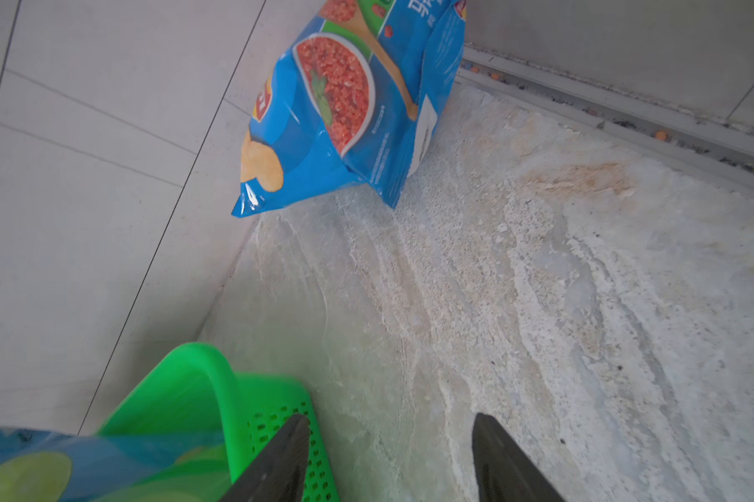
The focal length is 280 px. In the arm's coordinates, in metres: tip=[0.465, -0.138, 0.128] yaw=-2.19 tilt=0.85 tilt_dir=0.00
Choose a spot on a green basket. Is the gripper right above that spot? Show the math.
Green basket: at (191, 382)
Going straight down, the gripper lands at: (486, 376)
Offset right in the image ≈ -0.212 m
Offset up in the image ≈ -0.014 m
Image right, in the arm's axes = (cos(yaw), sin(yaw)) = (cos(-2.19), sin(-2.19)) = (-0.580, -0.814)
Image up, in the arm's axes = (-sin(yaw), cos(yaw)) = (0.814, -0.580)
Move = offset right × image right + offset up × image up = -0.212 × (-0.580, -0.814) + (-0.014) × (0.814, -0.580) = (0.112, 0.181) m
Goal = tip + move = (0.465, -0.138) + (0.112, 0.181) = (0.577, 0.043) m
Length of the move = √(0.112² + 0.181²) = 0.213 m
Lined up (within 0.02 m)? 0.213 ≥ 0.02, so no
